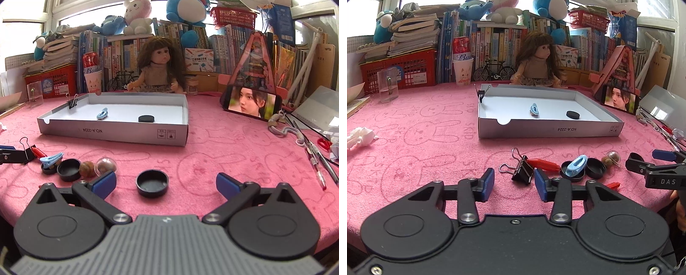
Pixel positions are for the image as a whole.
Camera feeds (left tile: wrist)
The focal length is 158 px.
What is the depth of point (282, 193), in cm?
7.0
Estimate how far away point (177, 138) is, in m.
0.236
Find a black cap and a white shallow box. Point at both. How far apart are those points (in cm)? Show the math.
Black cap: at (152, 186), depth ~ 15.9 cm
White shallow box: at (112, 133), depth ~ 24.0 cm
Gap in the image plane ~ 9.1 cm
Depth gap = 24.0 - 15.9 = 8.1 cm
Total distance = sqrt(gap in the image plane**2 + depth gap**2) = sqrt(9.1**2 + 8.1**2) = 12.2 cm
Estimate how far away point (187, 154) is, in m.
0.223
